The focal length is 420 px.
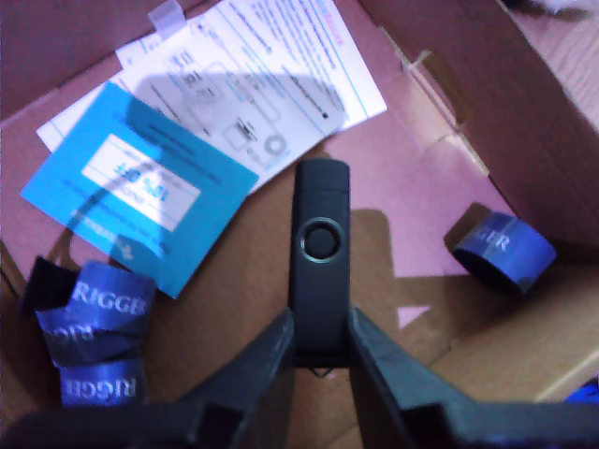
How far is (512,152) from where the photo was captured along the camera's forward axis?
17.0cm

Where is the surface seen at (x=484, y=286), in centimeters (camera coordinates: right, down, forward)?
(7.7, 2.4, 18.7)

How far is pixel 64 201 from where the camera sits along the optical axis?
178 mm

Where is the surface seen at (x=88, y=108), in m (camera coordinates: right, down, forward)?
(-0.096, -0.055, 0.185)

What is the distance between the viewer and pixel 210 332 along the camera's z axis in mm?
177

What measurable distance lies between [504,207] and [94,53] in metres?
0.194

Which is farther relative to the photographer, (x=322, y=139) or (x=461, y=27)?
(x=322, y=139)

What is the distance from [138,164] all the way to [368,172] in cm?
10.0

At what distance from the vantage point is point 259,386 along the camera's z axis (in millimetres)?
87

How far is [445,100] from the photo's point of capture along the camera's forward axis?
0.629ft

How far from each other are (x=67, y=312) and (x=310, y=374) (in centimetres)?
9.4

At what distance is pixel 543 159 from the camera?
0.158 m

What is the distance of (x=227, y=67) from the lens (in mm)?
192

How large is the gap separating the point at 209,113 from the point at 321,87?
0.052 meters

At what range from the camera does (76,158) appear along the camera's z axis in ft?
0.596

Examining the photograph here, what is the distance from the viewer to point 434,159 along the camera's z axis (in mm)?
194

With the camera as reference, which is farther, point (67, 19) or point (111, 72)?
point (111, 72)

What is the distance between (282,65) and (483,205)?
0.366 ft

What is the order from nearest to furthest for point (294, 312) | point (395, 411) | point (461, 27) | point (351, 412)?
point (395, 411), point (294, 312), point (461, 27), point (351, 412)

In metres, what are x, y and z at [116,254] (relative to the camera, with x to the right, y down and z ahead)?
(-0.080, 0.009, 0.175)

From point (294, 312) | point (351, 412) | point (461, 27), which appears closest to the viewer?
point (294, 312)

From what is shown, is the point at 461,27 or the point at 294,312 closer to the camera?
the point at 294,312

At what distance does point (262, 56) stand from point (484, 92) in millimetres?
97
